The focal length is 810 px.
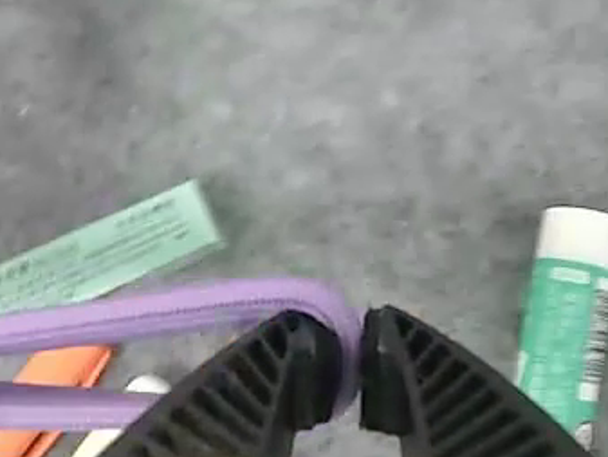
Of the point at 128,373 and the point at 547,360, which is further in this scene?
the point at 128,373

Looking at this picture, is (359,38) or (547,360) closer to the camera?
(547,360)

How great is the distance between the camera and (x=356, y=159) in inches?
8.20

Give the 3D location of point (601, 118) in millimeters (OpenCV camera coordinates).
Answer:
(78, -29, 205)

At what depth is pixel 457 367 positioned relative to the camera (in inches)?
4.44

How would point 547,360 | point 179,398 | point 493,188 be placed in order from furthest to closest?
1. point 493,188
2. point 547,360
3. point 179,398

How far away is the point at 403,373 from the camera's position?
114 millimetres

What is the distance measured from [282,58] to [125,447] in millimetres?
137

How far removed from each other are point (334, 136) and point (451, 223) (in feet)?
0.123

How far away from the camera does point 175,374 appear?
205mm

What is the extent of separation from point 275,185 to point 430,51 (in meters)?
0.054

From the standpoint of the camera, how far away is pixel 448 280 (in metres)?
0.202

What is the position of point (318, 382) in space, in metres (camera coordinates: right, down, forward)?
(0.002, 0.022, 0.121)

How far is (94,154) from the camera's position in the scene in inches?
8.43

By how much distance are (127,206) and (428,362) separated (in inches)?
4.57

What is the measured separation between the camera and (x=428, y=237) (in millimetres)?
204

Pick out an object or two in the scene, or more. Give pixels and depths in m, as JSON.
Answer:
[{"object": "green glue stick", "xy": [569, 320], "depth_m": 0.179}, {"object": "green slip", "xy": [85, 251], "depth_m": 0.194}, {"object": "purple strap", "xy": [96, 313], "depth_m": 0.137}]

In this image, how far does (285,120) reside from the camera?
0.212 meters
